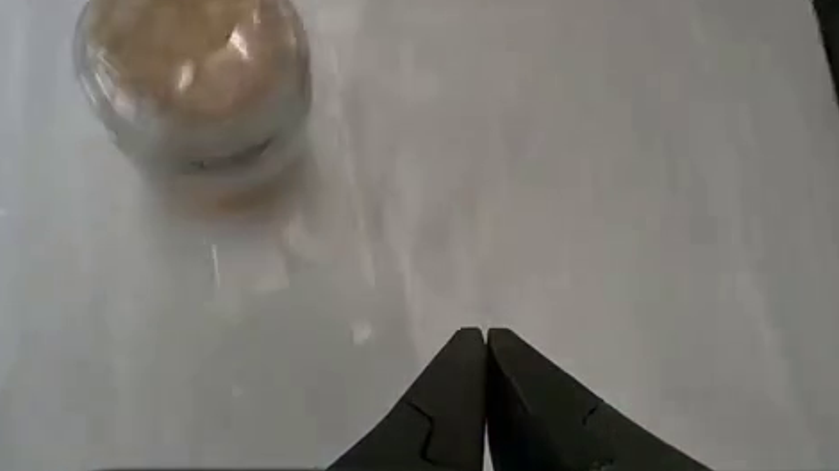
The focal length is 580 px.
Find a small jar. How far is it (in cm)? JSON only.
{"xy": [191, 45], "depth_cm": 14.0}
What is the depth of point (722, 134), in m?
0.180
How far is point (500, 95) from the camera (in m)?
0.164
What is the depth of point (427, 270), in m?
0.152
